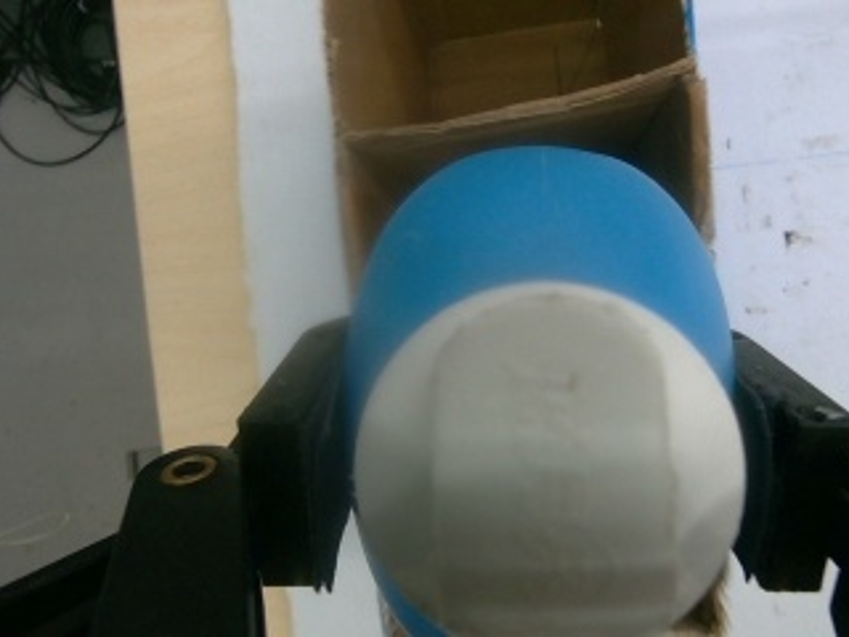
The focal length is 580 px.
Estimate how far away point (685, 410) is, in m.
0.063
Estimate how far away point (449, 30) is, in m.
0.306
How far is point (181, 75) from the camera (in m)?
0.373
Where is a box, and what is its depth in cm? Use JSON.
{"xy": [468, 75], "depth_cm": 31.8}
